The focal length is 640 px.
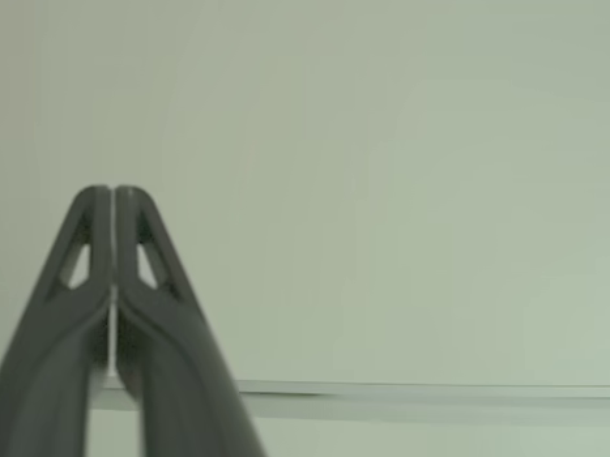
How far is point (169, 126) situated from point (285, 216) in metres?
0.164

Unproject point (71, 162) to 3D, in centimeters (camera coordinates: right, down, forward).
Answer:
(-22.8, -6.5, 61.0)

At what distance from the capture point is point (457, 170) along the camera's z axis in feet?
2.229

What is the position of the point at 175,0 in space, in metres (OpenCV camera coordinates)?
(-0.103, -0.194, 0.526)

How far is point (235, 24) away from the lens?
550 mm

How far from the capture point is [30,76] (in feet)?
1.775

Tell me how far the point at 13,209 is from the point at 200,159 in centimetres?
20.8

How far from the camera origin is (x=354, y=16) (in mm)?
563

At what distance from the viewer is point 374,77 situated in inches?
23.78

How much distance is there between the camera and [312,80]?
0.597m

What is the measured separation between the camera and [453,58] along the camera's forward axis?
60.1 centimetres

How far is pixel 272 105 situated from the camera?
60.7 centimetres

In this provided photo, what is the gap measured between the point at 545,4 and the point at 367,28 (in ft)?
0.448

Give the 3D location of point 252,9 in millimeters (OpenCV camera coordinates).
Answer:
(-41, -186, 545)

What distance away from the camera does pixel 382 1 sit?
559 millimetres

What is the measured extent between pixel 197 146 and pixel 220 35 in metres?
0.118
